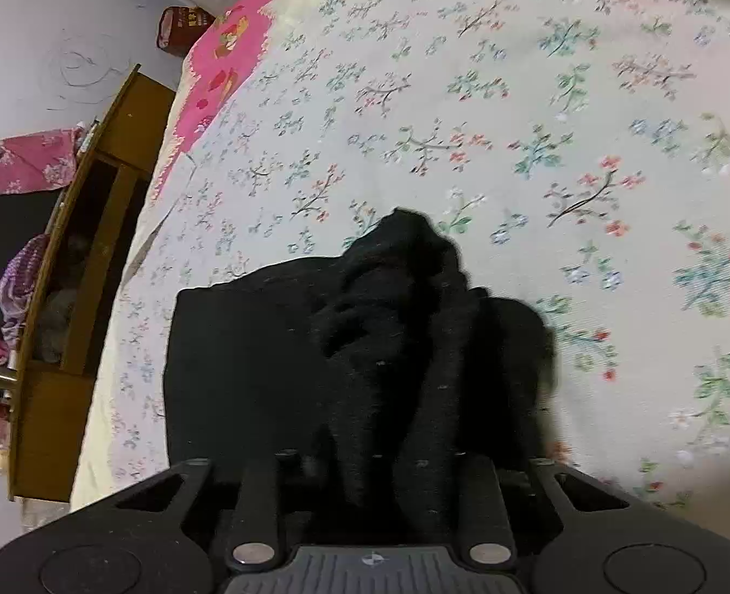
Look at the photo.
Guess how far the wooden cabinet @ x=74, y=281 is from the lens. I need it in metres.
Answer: 0.908 metres, roughly.
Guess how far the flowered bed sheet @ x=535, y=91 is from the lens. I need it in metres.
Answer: 0.231 metres, roughly.
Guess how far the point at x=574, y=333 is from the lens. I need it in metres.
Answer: 0.175 metres, roughly.
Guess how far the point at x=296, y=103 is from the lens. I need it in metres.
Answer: 0.419 metres, roughly.
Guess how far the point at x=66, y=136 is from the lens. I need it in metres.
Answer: 1.112 metres, roughly.
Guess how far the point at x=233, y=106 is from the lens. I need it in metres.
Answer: 0.559 metres, roughly.
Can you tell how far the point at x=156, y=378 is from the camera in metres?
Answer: 0.453 metres, roughly.
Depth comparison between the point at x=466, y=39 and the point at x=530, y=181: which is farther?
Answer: Farther: the point at x=466, y=39
